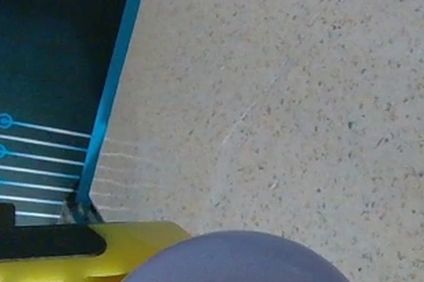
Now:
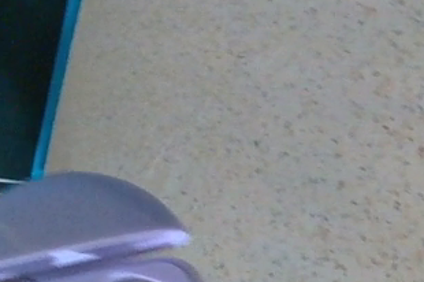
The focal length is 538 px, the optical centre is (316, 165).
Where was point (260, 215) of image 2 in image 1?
[350, 203]
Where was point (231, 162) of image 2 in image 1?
[319, 141]
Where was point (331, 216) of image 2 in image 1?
out of view
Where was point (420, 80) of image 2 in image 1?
out of view
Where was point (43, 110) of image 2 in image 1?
[108, 63]
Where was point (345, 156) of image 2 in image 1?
out of view
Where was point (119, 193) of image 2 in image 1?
moved
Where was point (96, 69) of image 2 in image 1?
[168, 26]
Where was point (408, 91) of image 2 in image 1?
out of view
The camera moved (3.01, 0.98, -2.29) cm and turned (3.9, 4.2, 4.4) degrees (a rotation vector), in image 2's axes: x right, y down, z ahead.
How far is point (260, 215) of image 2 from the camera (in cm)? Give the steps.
In image 1: (350, 203)
Lens distortion: small
With the camera's turn undone = (350, 203) rotated by (-3.9, -4.2, -4.4) degrees = (315, 239)
Disparity in x = 315 - 260 = 55 px
Pixels from centre = 315 - 316 = -1 px
Depth = (focal length · move right - pixels from centre · move ahead) / disparity = (538 · 3.01 - (-1) · (-2.29)) / 55 = (1619.38 - 2.29) / 55 = 1617.09 / 55 = 29.4 cm
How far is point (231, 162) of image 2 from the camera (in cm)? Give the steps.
In image 1: (319, 141)
Lens distortion: small
With the camera's turn undone = (319, 141) rotated by (-3.9, -4.2, -4.4) degrees = (279, 179)
Disparity in x = 279 - 231 = 48 px
Pixels from centre = 279 - 316 = -37 px
Depth = (focal length · move right - pixels from centre · move ahead) / disparity = (538 · 3.01 - (-37) · (-2.29)) / 48 = (1619.38 - 84.73) / 48 = 1534.65 / 48 = 32.0 cm
